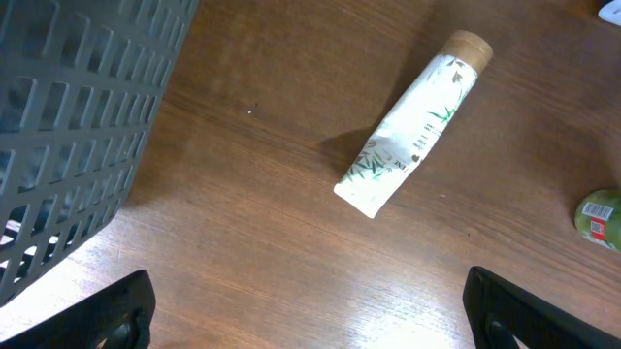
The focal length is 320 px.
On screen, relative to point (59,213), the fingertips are lower.
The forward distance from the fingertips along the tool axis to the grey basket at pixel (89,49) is 11.9 cm.
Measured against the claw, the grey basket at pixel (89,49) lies left.
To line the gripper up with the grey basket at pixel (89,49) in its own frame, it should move 12.5 cm left and 5.8 cm up.
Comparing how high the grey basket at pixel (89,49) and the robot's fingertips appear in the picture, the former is higher.
